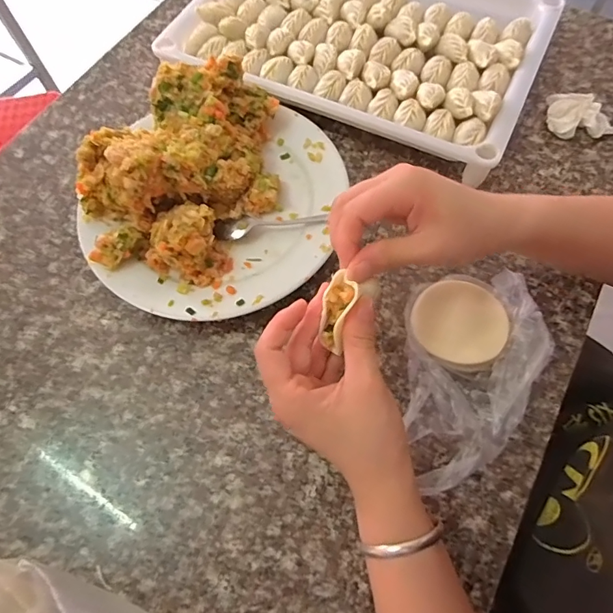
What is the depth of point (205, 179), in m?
0.363
